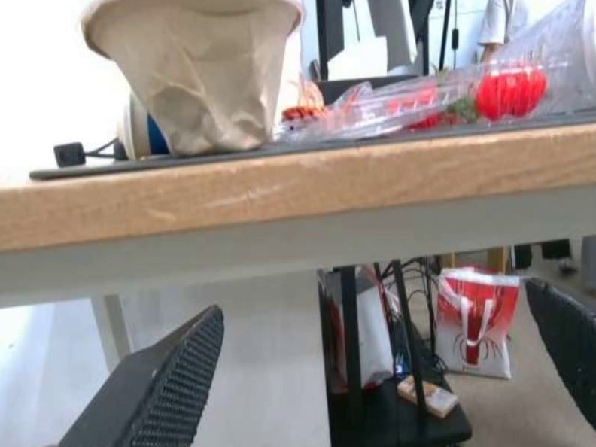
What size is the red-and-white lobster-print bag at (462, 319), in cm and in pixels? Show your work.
True size ≈ 27.2 cm
Opposite edges: (436, 317), (510, 325)
Size in the image = √((510 − 436)² + (325 − 317)²) = 74 px
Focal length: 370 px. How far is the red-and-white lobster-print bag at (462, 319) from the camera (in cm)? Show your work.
Depth = focal length × true size ÷ size in the image = 370 × 27.2 ÷ 74 = 136.0 cm
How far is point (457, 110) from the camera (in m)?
0.281
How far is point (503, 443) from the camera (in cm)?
115.5
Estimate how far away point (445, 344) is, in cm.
147.8
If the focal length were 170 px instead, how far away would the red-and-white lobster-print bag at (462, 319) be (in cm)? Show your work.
Depth = focal length × true size ÷ size in the image = 170 × 27.2 ÷ 74 = 62.5 cm
